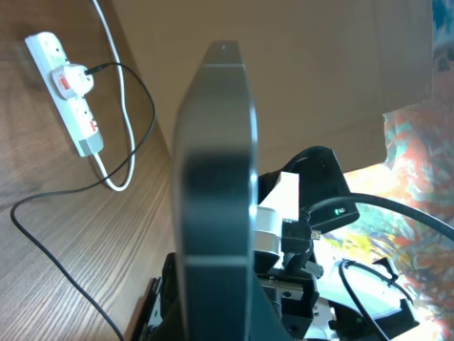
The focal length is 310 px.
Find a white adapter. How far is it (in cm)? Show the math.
Location: (68, 91)
Opposite edges: (53, 99), (93, 80)
Apparent span = √((93 - 53)² + (99 - 80)²) = 44 px
True span ≈ 7.0 cm
Distance from the camera = focal length × true span / apparent span = 310 × 7.0 / 44 = 49.3 cm
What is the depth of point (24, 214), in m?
0.40
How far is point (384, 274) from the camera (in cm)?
42.2
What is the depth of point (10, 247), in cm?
36.7
